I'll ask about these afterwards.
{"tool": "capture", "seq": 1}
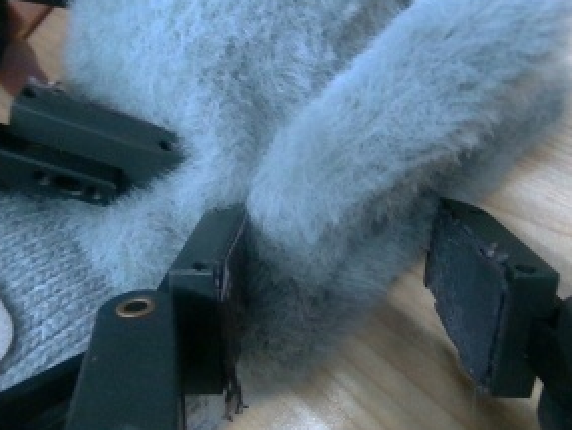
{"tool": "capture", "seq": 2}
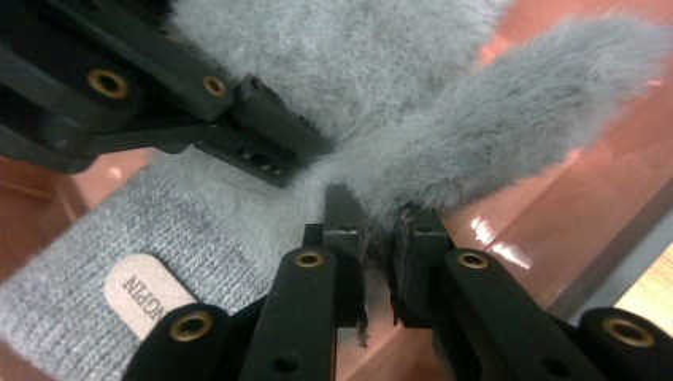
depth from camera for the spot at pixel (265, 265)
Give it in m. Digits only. 0.131
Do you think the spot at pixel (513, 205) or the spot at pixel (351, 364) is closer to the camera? spot at pixel (351, 364)
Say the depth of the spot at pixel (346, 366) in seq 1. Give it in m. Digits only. 0.109
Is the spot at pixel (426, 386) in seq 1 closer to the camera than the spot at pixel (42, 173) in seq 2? yes
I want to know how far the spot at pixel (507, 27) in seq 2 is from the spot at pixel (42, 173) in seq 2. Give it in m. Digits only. 0.249
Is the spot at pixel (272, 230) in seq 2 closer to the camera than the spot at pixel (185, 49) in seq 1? no
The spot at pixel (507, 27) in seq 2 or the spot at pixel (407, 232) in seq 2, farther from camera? spot at pixel (507, 27) in seq 2
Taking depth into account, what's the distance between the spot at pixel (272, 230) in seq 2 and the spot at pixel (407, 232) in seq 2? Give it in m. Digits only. 0.066
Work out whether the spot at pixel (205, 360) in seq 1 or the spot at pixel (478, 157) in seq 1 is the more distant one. spot at pixel (478, 157) in seq 1
